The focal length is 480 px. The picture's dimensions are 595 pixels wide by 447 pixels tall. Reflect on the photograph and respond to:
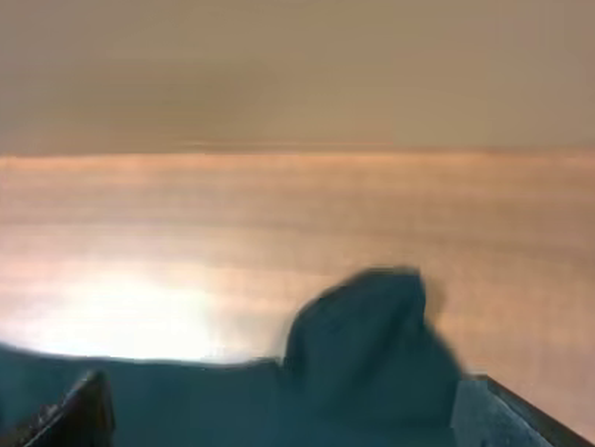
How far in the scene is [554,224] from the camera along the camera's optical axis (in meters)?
0.397

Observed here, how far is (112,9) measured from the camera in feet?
1.218

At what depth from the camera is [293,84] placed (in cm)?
41.6

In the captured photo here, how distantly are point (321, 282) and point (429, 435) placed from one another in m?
0.149

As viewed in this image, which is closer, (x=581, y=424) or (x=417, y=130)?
(x=581, y=424)

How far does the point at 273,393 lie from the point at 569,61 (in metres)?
0.336

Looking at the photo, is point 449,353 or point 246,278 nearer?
point 449,353

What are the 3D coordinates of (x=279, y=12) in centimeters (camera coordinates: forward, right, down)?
(34.8, -1.4, -15.4)

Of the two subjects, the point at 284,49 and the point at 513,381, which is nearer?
the point at 513,381

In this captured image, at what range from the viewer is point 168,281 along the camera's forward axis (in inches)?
18.39

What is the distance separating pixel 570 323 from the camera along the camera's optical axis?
0.358 meters

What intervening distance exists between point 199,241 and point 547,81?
0.337 metres

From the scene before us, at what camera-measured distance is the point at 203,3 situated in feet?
1.150

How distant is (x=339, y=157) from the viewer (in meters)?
0.488

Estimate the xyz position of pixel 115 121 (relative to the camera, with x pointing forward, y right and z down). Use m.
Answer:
(0.515, -0.197, -0.110)

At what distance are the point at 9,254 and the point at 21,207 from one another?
0.214 ft

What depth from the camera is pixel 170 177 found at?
1.754 feet
